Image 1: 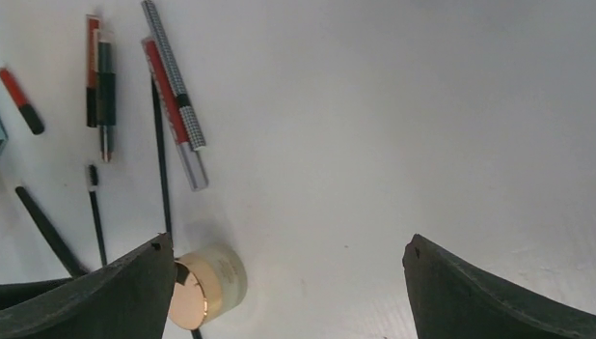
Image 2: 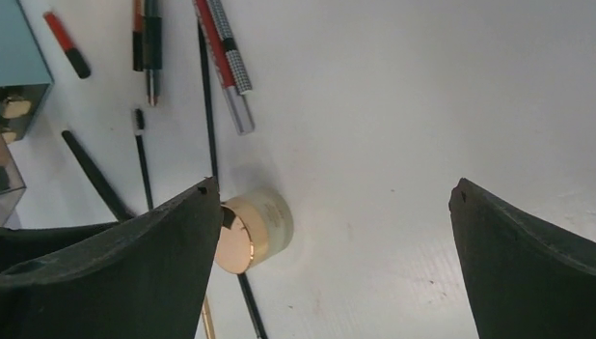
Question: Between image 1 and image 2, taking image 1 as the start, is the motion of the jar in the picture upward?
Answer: yes

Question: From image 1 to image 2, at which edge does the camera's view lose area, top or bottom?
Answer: top

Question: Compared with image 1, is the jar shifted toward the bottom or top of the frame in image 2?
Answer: top

